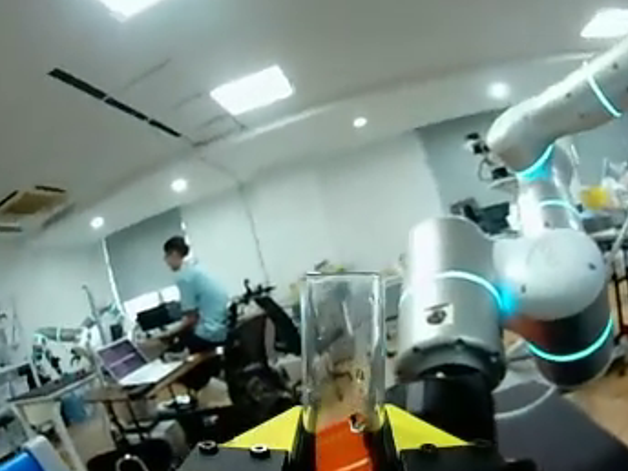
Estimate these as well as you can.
- From the viewpoint of this shot, is point (236, 256) under 1000 centimeters away? Answer yes or no.
= Yes
- distance camera point (380, 53)
Use centimetres. Number only.
= 310
- what depth is point (48, 190) at
Use centimetres. Number only.
= 333
- Camera-to-point (280, 48) range? Use centimetres. Number only.
= 262
- Give me the range from the camera to point (495, 8). Use centimetres. Number only.
= 252
